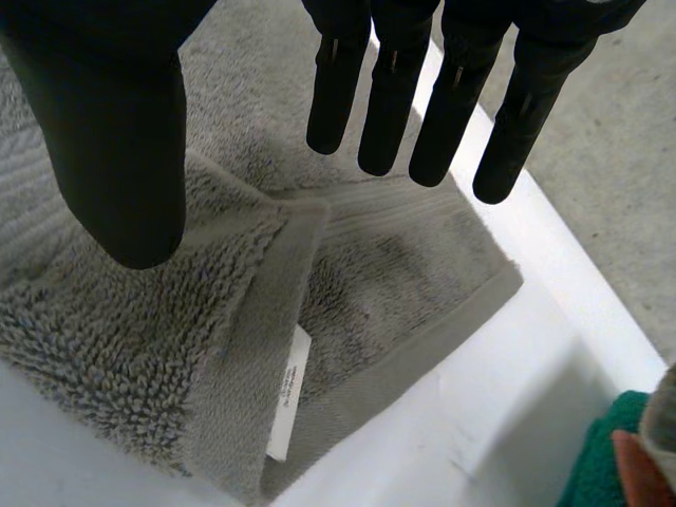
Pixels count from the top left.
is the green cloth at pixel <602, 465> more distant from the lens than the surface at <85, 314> yes
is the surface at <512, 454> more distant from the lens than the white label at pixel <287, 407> yes
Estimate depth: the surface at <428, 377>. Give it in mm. roughly 197 millimetres
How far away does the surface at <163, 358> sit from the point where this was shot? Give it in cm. roughly 9.7 centimetres
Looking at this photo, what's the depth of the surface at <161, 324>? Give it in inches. roughly 4.1 inches
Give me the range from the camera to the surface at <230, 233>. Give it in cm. roughly 13.4 centimetres
